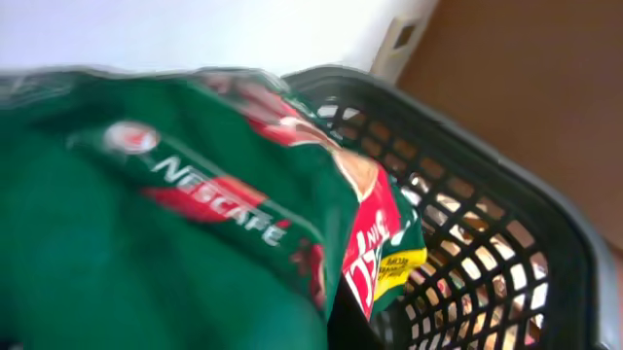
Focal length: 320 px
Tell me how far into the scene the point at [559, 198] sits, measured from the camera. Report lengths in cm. 29
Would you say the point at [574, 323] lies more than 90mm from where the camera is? yes
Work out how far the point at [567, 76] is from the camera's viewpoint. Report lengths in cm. 69
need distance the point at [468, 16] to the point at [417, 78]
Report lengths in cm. 20
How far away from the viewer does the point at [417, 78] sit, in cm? 90
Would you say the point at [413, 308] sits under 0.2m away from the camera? no
